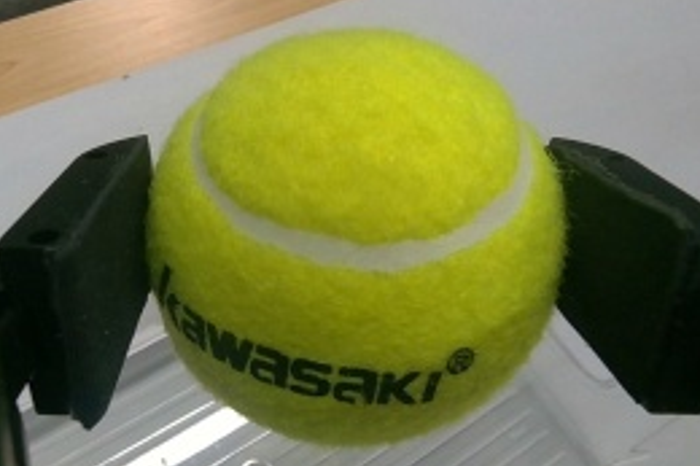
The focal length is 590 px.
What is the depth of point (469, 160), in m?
0.085
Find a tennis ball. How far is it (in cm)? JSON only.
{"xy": [354, 222], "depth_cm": 8.0}
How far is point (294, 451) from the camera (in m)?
0.240
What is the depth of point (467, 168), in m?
0.084
